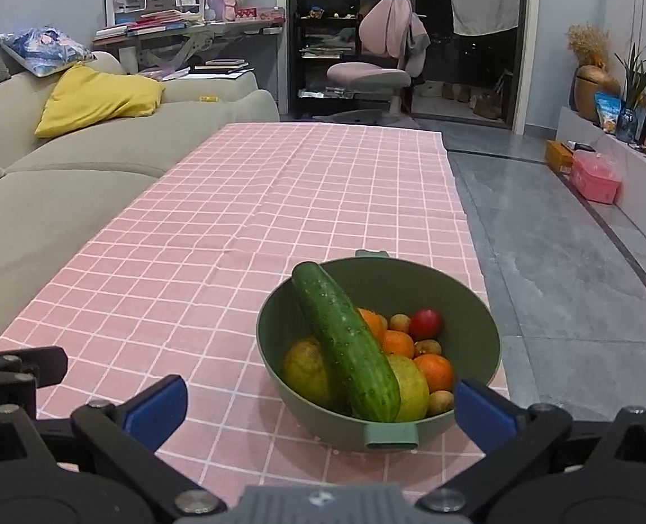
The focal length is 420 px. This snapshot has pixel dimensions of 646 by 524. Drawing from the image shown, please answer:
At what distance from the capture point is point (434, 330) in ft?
1.243

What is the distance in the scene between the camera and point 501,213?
1.612 meters

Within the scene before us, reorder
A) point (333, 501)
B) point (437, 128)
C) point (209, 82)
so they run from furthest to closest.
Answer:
point (437, 128) → point (209, 82) → point (333, 501)

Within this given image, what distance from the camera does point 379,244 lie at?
0.581 meters

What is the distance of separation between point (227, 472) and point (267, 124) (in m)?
1.020

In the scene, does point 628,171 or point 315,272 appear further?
point 628,171

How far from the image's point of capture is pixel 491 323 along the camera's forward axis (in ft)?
1.071

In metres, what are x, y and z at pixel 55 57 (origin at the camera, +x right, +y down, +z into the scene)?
(-0.998, -0.787, 1.212)

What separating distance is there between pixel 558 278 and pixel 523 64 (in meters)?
2.081

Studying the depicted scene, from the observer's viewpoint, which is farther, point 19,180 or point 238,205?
point 19,180

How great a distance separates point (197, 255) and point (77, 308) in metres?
0.178

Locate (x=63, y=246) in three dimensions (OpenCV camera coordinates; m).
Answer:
(-0.425, -0.030, 0.598)

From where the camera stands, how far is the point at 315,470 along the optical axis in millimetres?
295

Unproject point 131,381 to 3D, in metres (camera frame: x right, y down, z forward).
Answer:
(-0.184, 0.113, 0.365)

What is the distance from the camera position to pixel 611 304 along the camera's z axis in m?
1.092

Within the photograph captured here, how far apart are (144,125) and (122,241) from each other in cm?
72.9

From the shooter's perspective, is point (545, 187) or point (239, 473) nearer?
point (239, 473)

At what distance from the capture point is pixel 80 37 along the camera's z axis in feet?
5.340

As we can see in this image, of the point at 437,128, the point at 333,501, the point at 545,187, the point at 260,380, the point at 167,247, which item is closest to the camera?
the point at 333,501

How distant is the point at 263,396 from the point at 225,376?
0.044 m

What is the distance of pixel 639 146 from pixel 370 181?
184.1cm

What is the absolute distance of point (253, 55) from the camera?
8.853 feet

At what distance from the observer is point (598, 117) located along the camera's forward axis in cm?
199.1
